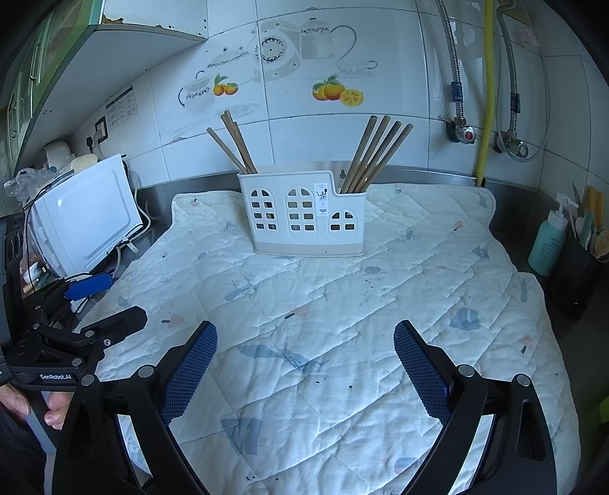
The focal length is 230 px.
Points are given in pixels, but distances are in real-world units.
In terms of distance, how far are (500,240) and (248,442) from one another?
573 mm

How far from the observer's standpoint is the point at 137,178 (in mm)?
583

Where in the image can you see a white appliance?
[84,221]

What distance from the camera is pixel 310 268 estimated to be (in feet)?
1.18

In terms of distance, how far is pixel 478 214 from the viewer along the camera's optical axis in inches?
15.59

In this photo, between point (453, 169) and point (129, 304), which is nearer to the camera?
point (129, 304)

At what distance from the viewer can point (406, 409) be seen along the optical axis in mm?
167

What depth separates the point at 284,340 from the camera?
0.833ft

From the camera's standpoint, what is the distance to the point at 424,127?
1.200 feet

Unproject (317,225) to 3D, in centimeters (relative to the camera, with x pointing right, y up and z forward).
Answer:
(2.1, 5.1, 35.6)

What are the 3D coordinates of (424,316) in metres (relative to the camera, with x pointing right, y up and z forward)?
(0.149, -0.071, 0.255)

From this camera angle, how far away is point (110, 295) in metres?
0.34

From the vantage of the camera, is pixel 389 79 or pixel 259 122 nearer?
pixel 389 79

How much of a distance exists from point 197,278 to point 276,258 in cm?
13.8

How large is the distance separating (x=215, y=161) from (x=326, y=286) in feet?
1.37

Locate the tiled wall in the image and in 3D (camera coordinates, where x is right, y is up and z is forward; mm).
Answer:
(444, 158), at (291, 207, 389)

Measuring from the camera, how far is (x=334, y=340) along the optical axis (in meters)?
0.25

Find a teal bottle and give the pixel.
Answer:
(548,240)

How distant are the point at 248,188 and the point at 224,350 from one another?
0.773 ft

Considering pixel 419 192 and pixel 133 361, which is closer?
pixel 133 361
